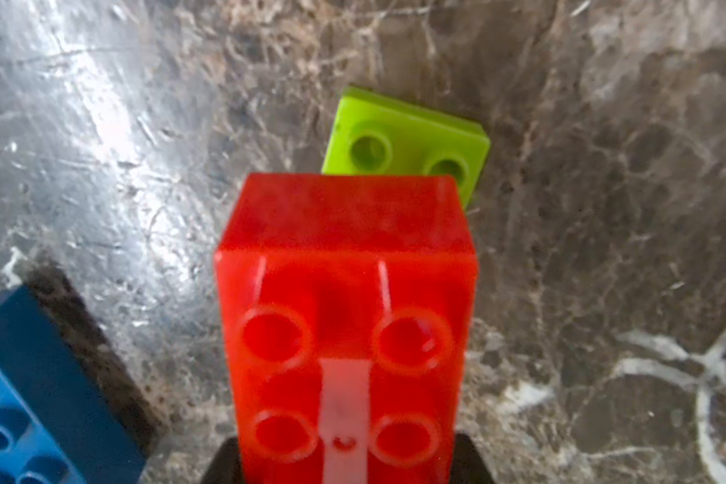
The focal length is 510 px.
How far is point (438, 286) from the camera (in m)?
0.063
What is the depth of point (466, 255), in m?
0.062
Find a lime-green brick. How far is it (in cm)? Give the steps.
Location: (391, 137)
Edge pixels: (333, 129), (482, 165)
Span in pixels = √((482 - 333)² + (165 - 129)²) = 153 px
Physical span ≈ 3.2 cm
Depth = focal length · physical span / span in pixels = 510 · 3.2 / 153 = 10.7 cm
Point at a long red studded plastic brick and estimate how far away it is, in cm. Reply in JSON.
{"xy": [346, 269], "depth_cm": 6.2}
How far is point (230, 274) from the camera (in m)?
0.063
